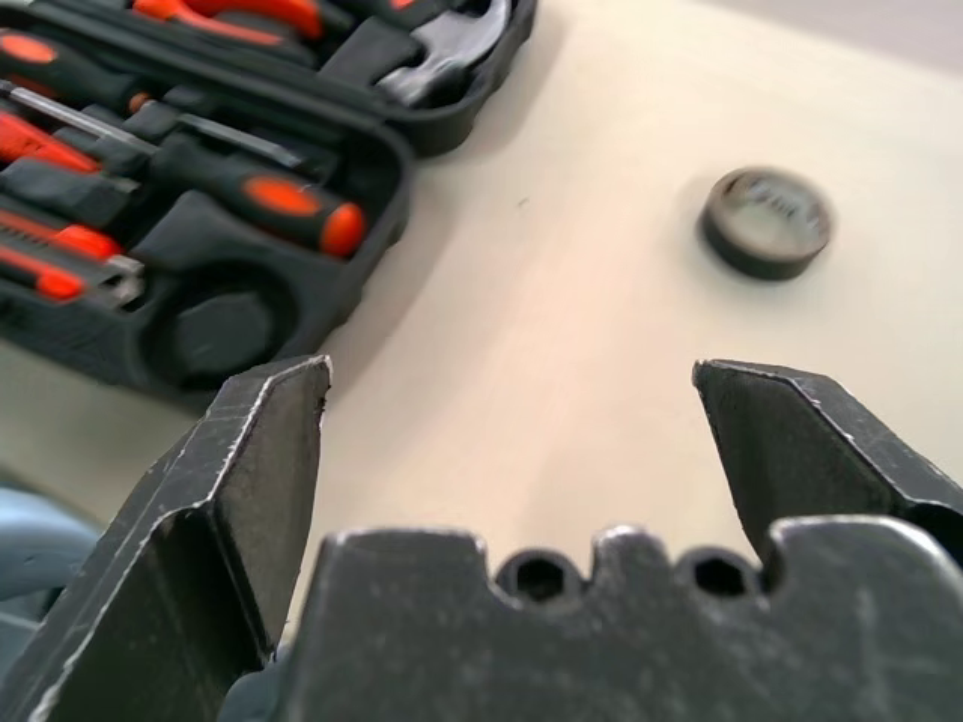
The span of the tape roll from edge to edge is 5 centimetres.
